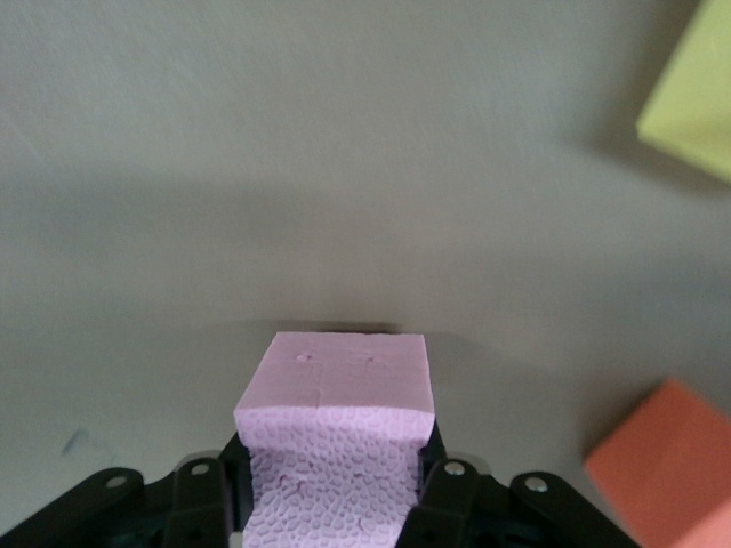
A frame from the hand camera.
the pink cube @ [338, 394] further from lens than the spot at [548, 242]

no

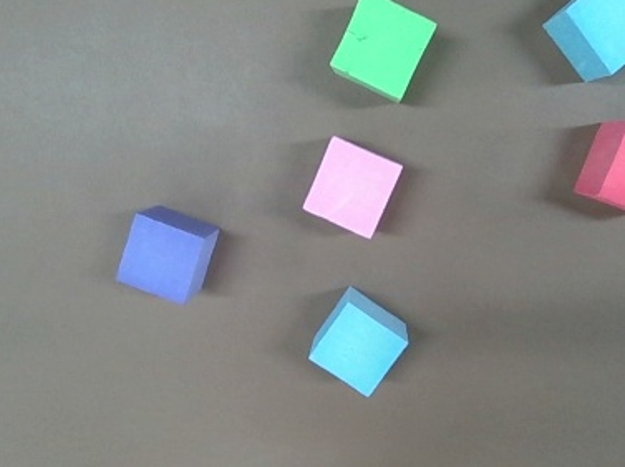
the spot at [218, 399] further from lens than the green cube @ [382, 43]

yes

